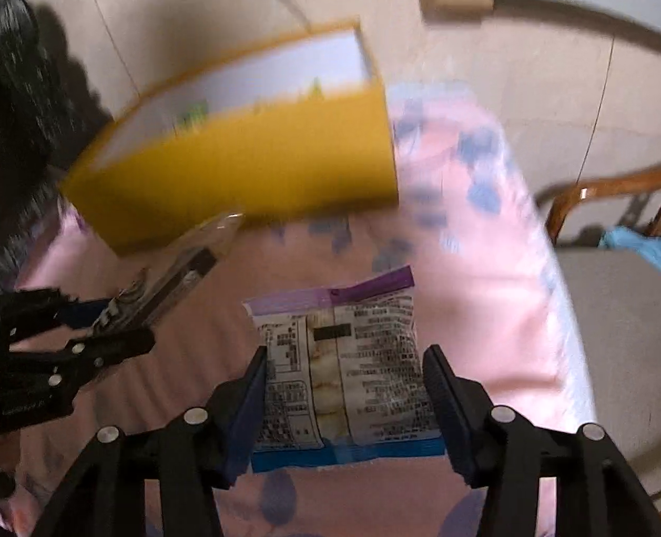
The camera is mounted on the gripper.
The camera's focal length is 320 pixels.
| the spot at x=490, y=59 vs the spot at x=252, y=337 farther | The spot at x=490, y=59 |
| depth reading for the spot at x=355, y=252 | 26.0 cm |
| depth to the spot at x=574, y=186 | 42.1 cm |
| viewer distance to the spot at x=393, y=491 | 15.5 cm |
